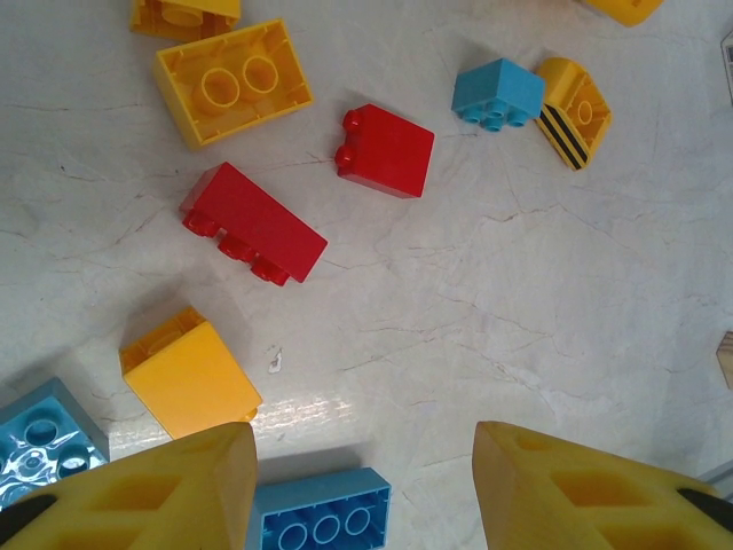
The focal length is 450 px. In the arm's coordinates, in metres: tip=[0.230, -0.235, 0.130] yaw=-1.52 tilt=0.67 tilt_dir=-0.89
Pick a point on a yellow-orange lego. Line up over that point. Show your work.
Yellow-orange lego: pixel (181, 371)
Where the gripper would land: (240, 360)
Offset right in the picture ≈ -0.020 m
Offset up in the picture ≈ -0.001 m
Picture right, in the arm's axes = (cos(yaw), sin(yaw)) = (cos(-1.52), sin(-1.52)) = (0.051, -0.999)
Picture up, in the arm's axes = (-sin(yaw), cos(yaw)) = (0.999, 0.051)
Move = offset right · picture right + offset up · picture up = -0.020 · (0.051, -0.999) + (-0.001) · (0.999, 0.051) = (-0.002, 0.020) m
Goal = tip + move = (0.230, -0.235) + (-0.002, 0.020) = (0.228, -0.215) m
Distance to move = √((-0.002)² + 0.020²) = 0.02010 m
Already lined up (within 0.02 m)? 0.02010 ≥ 0.02, so no
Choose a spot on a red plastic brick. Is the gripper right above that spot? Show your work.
Red plastic brick: pixel (266, 237)
Where the gripper would land: (240, 360)
Offset right in the picture ≈ 0.009 m
Offset up in the picture ≈ 0.044 m
Picture right, in the arm's axes = (cos(yaw), sin(yaw)) = (cos(-1.52), sin(-1.52)) = (0.051, -0.999)
Picture up, in the arm's axes = (-sin(yaw), cos(yaw)) = (0.999, 0.051)
Move = offset right · picture right + offset up · picture up = 0.009 · (0.051, -0.999) + 0.044 · (0.999, 0.051) = (0.044, -0.007) m
Goal = tip + move = (0.230, -0.235) + (0.044, -0.007) = (0.274, -0.242) m
Distance to move = √(0.044² + (-0.007)²) = 0.045 m
Lined up (within 0.02 m)? 0.045 ≥ 0.02, so no
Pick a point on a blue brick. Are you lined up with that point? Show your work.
Blue brick: pixel (335, 510)
Where the gripper would land: (240, 360)
Offset right in the picture ≈ 0.045 m
Offset up in the picture ≈ -0.080 m
Picture right, in the arm's axes = (cos(yaw), sin(yaw)) = (cos(-1.52), sin(-1.52)) = (0.051, -0.999)
Picture up, in the arm's axes = (-sin(yaw), cos(yaw)) = (0.999, 0.051)
Move = offset right · picture right + offset up · picture up = 0.045 · (0.051, -0.999) + (-0.080) · (0.999, 0.051) = (-0.078, -0.049) m
Goal = tip + move = (0.230, -0.235) + (-0.078, -0.049) = (0.152, -0.284) m
Distance to move = √((-0.078)² + (-0.049)²) = 0.092 m
Lined up (within 0.02 m)? 0.092 ≥ 0.02, so no
